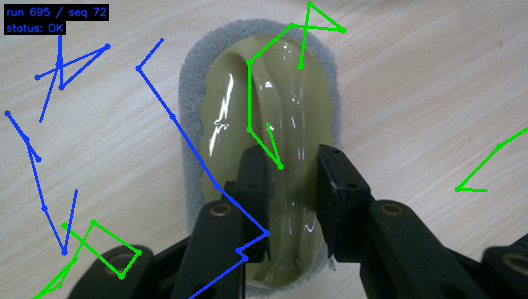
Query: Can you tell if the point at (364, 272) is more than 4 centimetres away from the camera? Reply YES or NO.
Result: YES
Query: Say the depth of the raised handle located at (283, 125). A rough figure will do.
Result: 10 centimetres
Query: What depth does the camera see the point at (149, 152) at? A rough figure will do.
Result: 17 centimetres
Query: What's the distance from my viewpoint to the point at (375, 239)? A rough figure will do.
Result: 7 centimetres
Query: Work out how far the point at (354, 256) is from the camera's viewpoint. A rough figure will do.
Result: 8 centimetres
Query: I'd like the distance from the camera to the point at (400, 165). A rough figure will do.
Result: 20 centimetres
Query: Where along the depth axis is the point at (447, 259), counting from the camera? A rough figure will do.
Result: 5 centimetres
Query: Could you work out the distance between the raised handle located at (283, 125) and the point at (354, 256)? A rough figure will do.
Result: 5 centimetres
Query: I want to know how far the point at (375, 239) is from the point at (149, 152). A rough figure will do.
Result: 14 centimetres
